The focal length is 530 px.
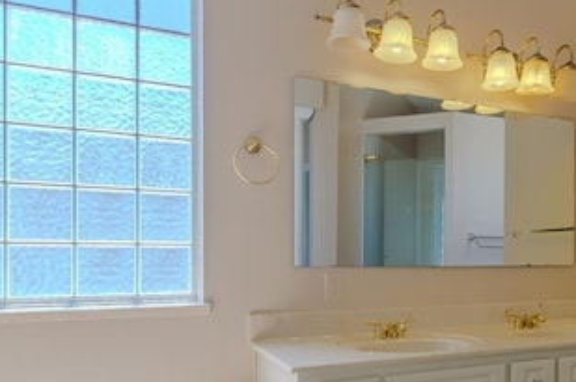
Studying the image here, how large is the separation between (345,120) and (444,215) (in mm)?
623

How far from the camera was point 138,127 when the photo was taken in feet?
7.21

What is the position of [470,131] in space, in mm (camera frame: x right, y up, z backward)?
(877, 283, -2474)

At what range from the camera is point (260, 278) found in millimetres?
2126

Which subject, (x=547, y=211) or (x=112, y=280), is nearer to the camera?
(x=112, y=280)

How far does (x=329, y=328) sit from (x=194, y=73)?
1134 millimetres

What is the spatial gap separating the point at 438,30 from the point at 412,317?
1235 mm

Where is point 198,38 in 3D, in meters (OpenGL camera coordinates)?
(-0.32, 0.57, -2.21)

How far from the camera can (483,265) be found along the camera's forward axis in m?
2.40

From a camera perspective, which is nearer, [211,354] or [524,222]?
[211,354]

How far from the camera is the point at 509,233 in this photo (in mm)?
2466

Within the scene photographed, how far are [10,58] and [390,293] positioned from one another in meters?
1.64

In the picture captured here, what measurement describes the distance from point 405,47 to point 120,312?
149 cm

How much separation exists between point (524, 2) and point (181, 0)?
1639mm

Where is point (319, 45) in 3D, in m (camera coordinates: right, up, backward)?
(0.15, 0.59, -2.30)

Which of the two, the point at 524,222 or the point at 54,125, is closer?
the point at 54,125

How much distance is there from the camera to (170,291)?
215 cm

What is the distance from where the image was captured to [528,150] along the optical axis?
256cm

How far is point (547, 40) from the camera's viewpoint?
2.66 meters

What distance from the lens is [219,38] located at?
2184 mm

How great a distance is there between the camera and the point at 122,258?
2.12m
